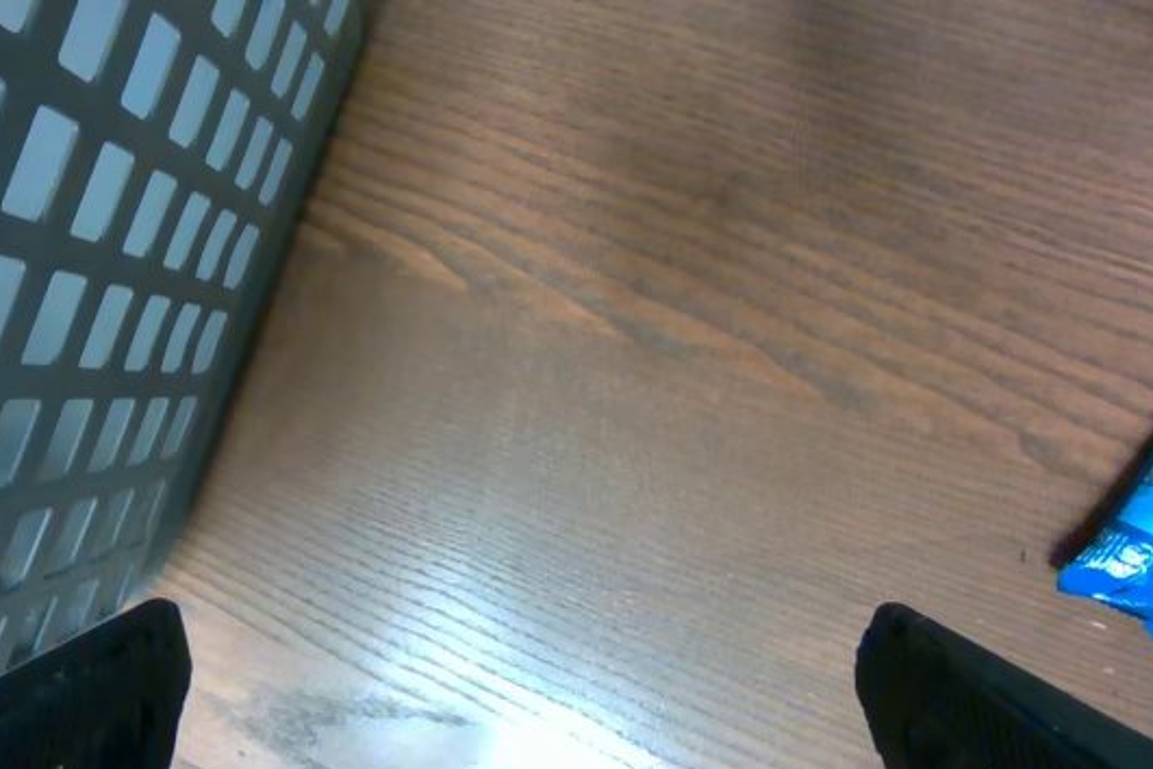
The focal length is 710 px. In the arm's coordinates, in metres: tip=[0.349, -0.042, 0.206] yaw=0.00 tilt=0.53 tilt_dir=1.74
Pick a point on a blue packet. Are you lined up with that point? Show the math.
Blue packet: pixel (1136, 572)
Spot straight below the gripper: (563, 501)
Offset right in the picture ≈ 0.220 m
Offset up in the picture ≈ -0.023 m
Picture right, in the arm's axes = (cos(yaw), sin(yaw)) = (cos(0.00), sin(0.00)) = (1.000, 0.000)
Picture up, in the arm's axes = (-sin(yaw), cos(yaw)) = (0.000, 1.000)
Move = offset right × picture right + offset up × picture up = 0.220 × (1.000, 0.000) + (-0.023) × (0.000, 1.000) = (0.220, -0.023) m
Target = tip + move = (0.349, -0.042) + (0.220, -0.023) = (0.569, -0.065) m
Distance to move = √(0.220² + (-0.023)²) = 0.221 m
Lined up (within 0.02 m)? 0.221 ≥ 0.02, so no
